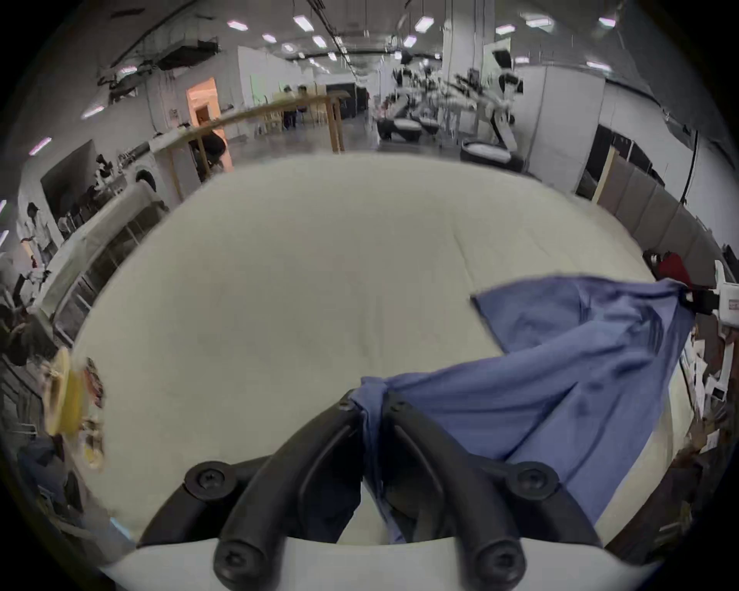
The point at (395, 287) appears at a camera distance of 29 centimetres.
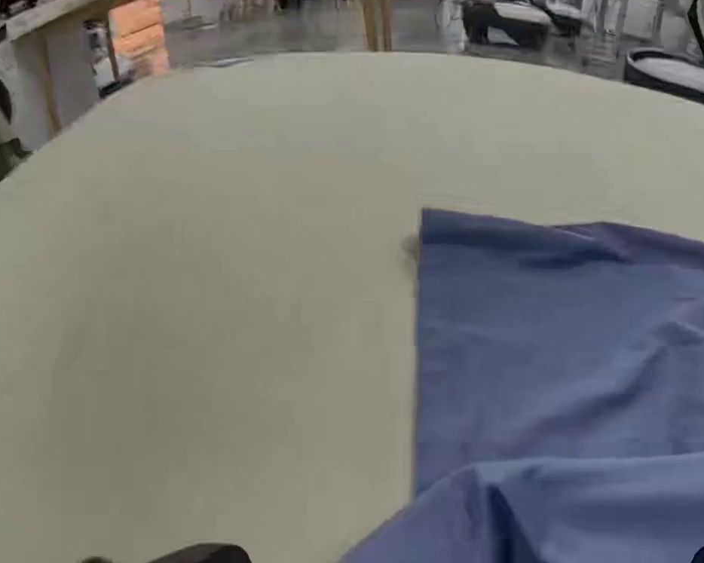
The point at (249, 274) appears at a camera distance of 28 centimetres.
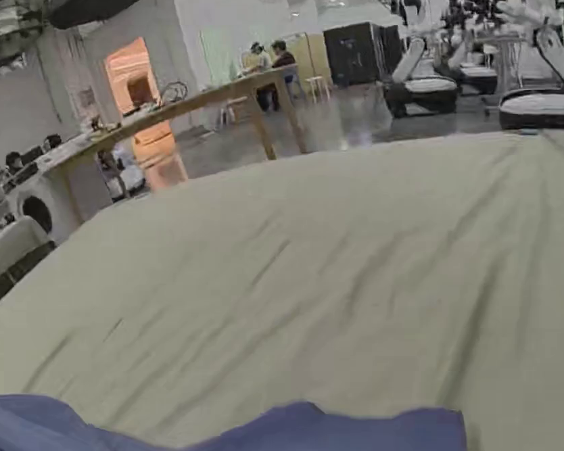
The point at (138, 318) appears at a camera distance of 55 centimetres.
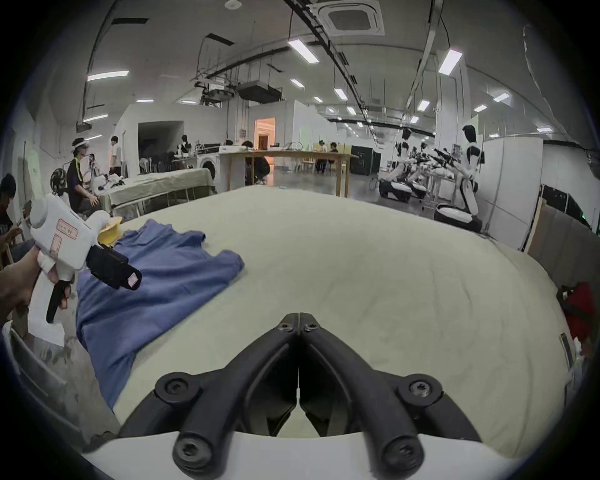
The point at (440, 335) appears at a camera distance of 19 centimetres.
